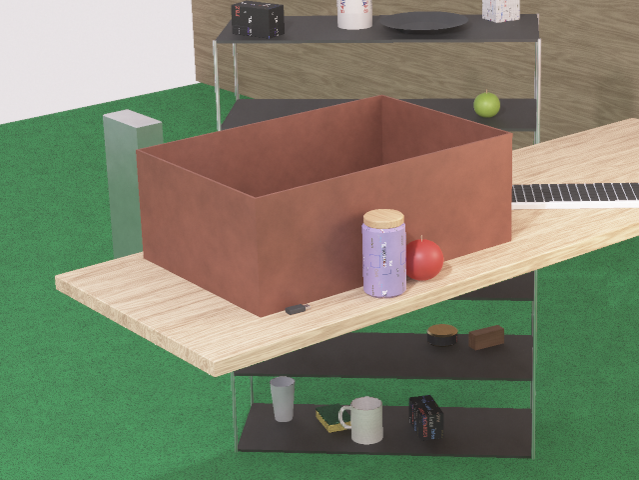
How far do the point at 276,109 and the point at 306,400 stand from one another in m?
0.914

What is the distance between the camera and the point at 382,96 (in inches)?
134.05

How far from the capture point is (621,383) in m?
4.696

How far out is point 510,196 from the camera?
124.03 inches

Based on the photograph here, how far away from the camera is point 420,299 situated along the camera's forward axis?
293.8 cm

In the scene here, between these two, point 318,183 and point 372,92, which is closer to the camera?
point 318,183

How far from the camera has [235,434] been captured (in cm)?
434.3

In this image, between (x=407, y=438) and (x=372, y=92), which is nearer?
(x=407, y=438)

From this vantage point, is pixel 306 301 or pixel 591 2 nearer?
pixel 306 301

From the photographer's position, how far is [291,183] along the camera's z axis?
10.899ft

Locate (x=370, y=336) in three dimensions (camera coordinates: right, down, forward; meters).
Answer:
(0.143, 0.267, 4.491)

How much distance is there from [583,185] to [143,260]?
3.167 feet

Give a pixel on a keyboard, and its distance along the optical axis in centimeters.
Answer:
[575,196], 337.8 centimeters

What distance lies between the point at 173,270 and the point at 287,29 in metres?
1.188

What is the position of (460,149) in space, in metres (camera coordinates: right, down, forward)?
(0.265, -0.169, 3.038)

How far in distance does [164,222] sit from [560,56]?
3.453 meters

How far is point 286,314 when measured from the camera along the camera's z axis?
2.861 metres

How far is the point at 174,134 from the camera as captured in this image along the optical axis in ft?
24.058
